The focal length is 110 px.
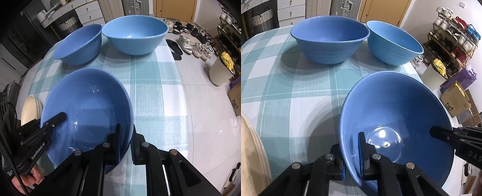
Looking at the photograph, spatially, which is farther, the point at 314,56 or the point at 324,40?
the point at 324,40

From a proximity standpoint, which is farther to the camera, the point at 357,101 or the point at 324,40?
the point at 324,40

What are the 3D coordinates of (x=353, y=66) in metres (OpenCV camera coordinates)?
(-0.017, -0.075, 0.255)

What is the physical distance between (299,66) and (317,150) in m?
0.188

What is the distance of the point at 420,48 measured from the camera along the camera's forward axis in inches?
10.13

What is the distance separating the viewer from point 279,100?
0.529ft

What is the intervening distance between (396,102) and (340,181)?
0.154 meters

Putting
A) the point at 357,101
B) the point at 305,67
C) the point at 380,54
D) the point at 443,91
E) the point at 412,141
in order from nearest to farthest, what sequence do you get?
the point at 357,101 < the point at 412,141 < the point at 305,67 < the point at 380,54 < the point at 443,91

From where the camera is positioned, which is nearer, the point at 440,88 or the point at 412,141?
the point at 412,141

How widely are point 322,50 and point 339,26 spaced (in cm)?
14.2

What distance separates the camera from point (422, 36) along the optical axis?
156.9cm

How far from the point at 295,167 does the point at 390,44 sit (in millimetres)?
245

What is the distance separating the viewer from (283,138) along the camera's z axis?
0.132 metres

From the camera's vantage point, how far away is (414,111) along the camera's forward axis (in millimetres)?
175

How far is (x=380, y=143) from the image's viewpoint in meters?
0.163

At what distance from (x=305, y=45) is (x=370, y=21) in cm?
20.0

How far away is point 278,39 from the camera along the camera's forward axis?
0.853 feet

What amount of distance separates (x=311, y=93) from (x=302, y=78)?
45 millimetres

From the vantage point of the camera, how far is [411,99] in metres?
0.173

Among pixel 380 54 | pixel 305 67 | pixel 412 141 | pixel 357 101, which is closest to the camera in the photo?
pixel 357 101

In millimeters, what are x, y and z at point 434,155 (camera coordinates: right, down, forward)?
(117, 85, 126)

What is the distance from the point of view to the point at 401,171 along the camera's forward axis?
6.4 cm

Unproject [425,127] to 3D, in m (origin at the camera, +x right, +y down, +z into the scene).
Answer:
(0.113, 0.049, 0.163)
